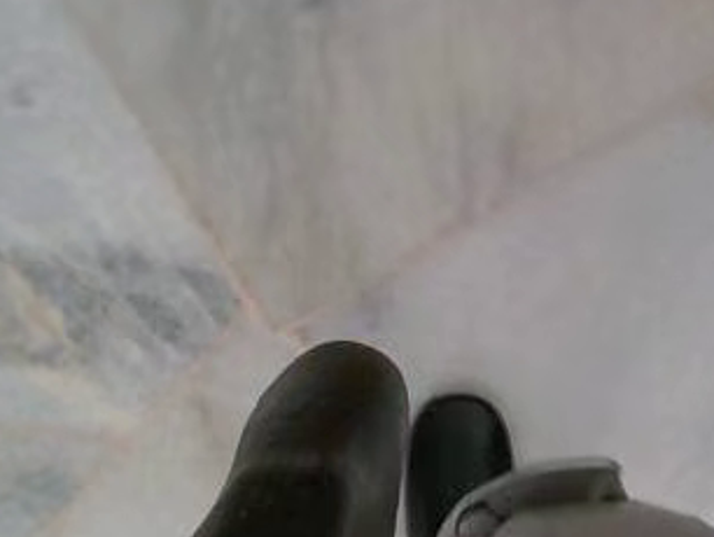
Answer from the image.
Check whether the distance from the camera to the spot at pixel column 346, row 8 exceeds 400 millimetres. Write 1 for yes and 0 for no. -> 1
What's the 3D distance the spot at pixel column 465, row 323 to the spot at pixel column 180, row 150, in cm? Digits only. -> 21.3
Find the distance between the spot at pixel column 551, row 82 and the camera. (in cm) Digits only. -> 62.3
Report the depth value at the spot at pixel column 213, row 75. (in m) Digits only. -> 0.647
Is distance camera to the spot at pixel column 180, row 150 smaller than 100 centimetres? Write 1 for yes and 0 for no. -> 1
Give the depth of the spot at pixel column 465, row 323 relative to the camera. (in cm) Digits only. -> 62.1
